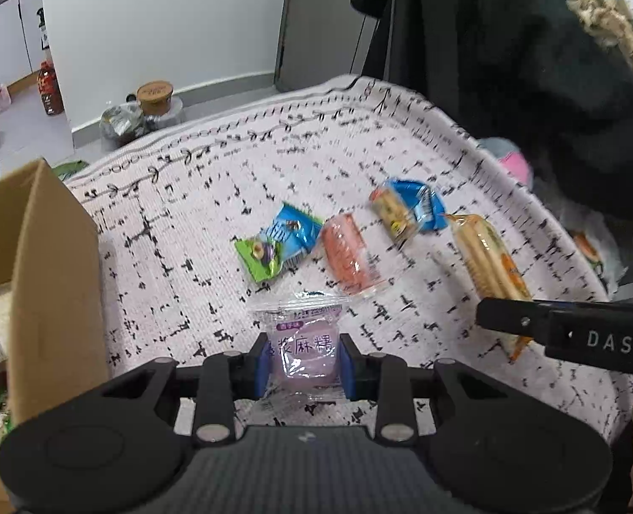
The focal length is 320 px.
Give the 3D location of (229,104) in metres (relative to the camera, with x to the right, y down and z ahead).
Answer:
(-0.359, -0.641, 1.172)

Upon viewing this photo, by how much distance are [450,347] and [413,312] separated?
0.038 metres

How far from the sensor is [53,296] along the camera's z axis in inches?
4.42

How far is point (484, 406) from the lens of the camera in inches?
2.48

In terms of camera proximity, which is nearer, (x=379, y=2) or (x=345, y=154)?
(x=345, y=154)

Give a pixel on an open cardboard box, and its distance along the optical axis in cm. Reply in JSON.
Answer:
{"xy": [51, 280], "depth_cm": 11.4}

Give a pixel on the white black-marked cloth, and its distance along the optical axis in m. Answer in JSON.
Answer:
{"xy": [266, 153], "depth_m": 0.273}

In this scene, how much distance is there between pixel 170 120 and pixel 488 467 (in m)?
1.199

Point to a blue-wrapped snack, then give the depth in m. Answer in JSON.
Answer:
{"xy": [413, 205], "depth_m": 0.252}

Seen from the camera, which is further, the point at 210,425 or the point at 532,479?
the point at 210,425

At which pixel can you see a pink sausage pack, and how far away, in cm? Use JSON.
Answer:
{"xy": [349, 254], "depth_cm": 21.6}

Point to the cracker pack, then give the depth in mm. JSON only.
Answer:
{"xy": [486, 254], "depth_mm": 168}

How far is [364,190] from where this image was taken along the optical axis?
0.894 ft

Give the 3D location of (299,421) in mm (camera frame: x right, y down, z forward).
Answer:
(-9, 97, 167)

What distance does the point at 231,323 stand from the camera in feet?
0.638

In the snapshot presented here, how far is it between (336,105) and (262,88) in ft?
3.750

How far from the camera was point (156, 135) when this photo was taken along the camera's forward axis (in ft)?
0.972

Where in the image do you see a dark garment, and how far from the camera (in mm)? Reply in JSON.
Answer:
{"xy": [541, 90], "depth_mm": 221}

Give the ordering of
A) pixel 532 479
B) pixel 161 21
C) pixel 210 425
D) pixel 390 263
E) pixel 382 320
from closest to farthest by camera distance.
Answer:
pixel 532 479 → pixel 210 425 → pixel 382 320 → pixel 390 263 → pixel 161 21

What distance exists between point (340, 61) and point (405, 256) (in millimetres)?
998

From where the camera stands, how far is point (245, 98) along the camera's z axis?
1.216 metres

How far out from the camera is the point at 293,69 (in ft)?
3.834

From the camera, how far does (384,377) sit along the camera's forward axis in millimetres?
86
